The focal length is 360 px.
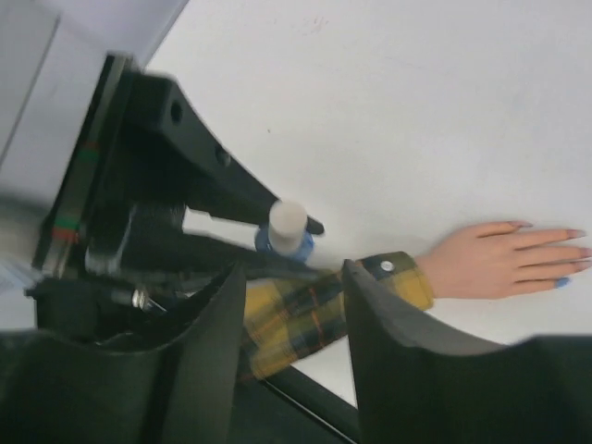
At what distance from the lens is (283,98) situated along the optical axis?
555mm

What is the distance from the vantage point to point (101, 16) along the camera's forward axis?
0.62 meters

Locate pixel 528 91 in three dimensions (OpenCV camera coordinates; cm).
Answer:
(30.1, -17.6, 46.4)

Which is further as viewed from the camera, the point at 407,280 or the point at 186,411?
the point at 407,280

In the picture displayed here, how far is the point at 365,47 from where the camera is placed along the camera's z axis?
1.782 feet

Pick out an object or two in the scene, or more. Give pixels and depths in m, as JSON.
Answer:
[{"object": "plaid sleeve", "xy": [305, 311], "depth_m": 0.424}]

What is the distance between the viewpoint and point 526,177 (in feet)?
1.44

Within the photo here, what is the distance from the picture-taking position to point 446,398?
53 mm

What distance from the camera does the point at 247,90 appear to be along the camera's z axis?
577mm

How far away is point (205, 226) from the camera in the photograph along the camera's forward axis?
20.94 inches

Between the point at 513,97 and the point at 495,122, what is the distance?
42 mm

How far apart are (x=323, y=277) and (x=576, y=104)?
1.252 feet

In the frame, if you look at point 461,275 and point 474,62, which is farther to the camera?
point 474,62

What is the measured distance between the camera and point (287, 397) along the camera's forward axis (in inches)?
17.43

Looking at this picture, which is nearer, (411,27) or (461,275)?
(461,275)

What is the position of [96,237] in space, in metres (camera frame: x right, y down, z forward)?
(-0.060, 0.003, 0.108)

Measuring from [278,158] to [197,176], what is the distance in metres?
0.39

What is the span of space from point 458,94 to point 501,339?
0.32 metres
